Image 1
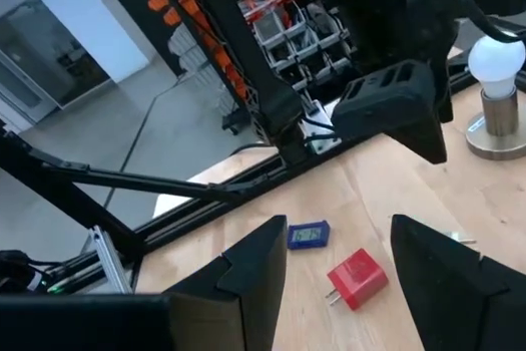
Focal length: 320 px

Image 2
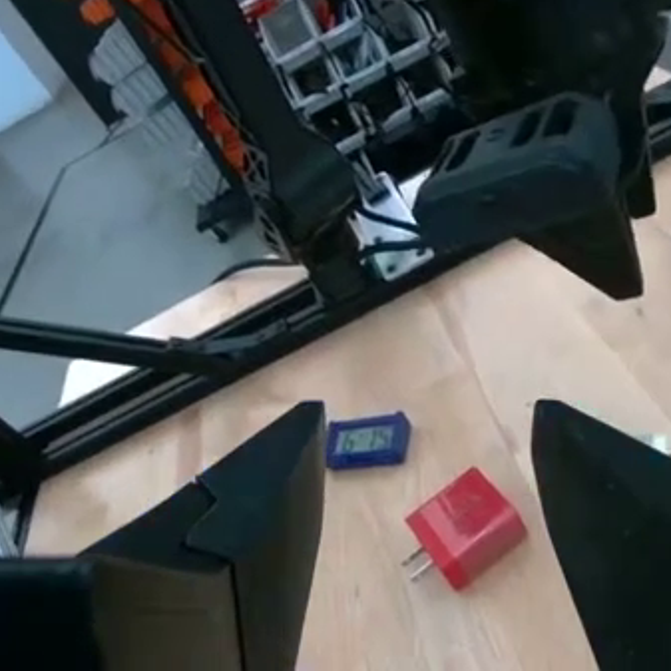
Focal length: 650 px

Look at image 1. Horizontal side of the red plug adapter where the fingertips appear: left
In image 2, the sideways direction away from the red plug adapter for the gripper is left.
